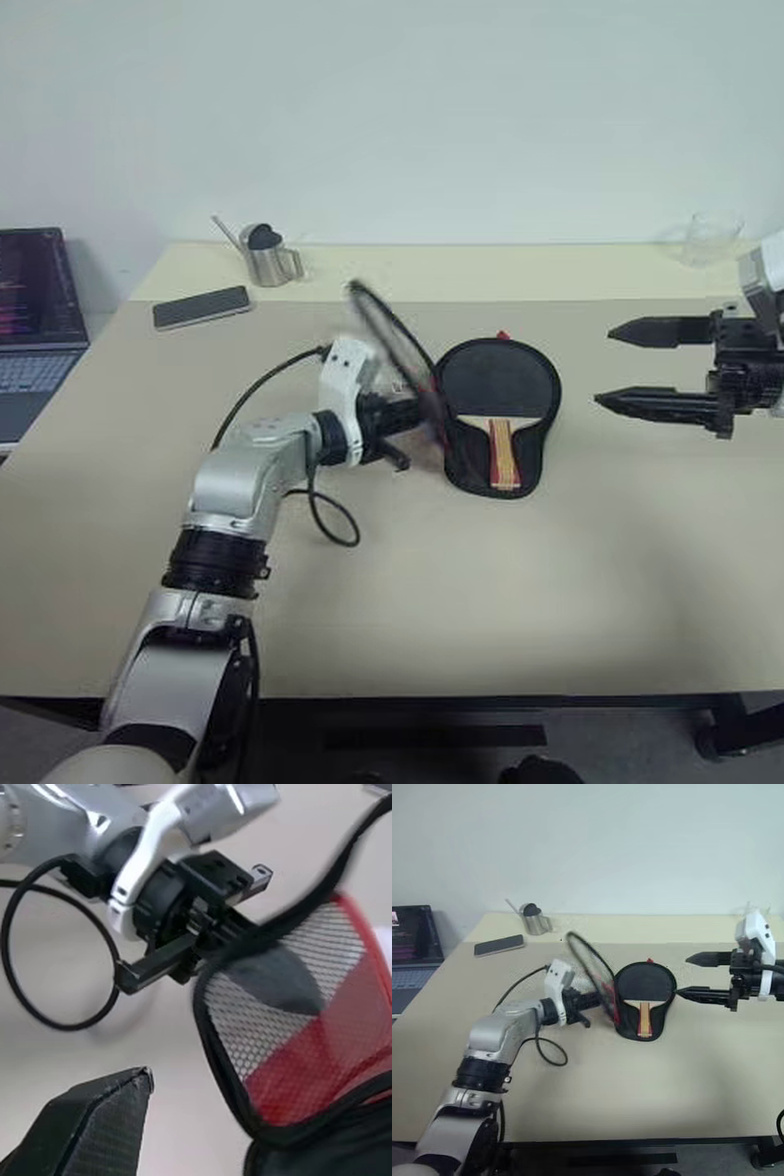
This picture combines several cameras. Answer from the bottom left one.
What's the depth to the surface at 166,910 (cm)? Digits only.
30.2
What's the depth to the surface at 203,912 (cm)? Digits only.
30.3
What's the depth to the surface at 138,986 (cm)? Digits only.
29.0
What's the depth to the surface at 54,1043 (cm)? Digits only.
39.2
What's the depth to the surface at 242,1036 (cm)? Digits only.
26.8
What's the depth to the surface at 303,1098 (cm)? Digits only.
27.9
